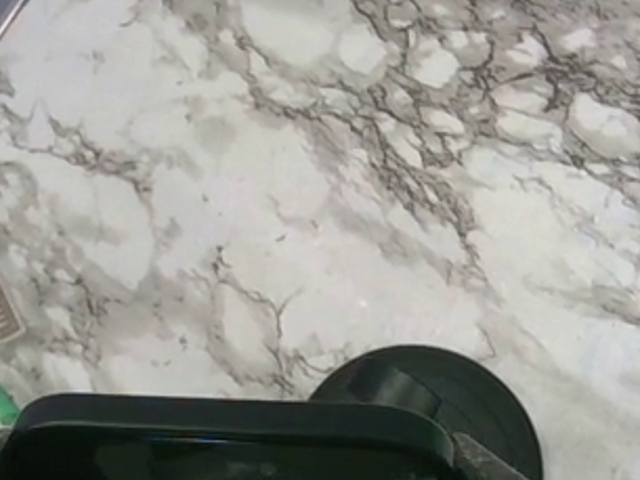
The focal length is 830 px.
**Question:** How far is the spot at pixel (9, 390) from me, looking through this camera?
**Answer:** about 46.4 centimeters

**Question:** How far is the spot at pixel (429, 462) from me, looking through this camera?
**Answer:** about 11.6 centimeters

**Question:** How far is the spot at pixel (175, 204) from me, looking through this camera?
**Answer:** about 46.8 centimeters

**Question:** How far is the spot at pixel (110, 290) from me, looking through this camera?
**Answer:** about 46.3 centimeters

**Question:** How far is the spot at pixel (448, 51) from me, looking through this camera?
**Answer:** about 43.9 centimeters

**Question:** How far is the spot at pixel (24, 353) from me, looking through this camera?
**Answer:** about 46.9 centimeters

